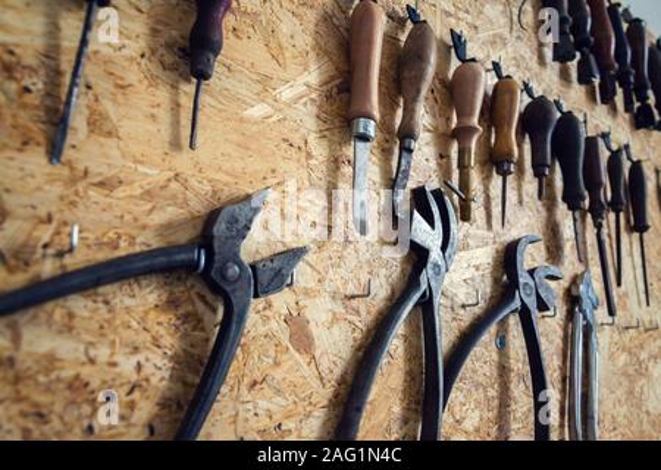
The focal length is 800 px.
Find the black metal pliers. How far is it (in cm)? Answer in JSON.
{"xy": [423, 295], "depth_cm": 64.9}
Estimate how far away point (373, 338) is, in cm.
62.1
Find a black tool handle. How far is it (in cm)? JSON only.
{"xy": [570, 159], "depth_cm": 82.0}
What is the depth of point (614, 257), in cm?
92.7
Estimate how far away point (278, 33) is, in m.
0.64
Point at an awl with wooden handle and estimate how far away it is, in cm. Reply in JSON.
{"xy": [413, 99], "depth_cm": 67.4}
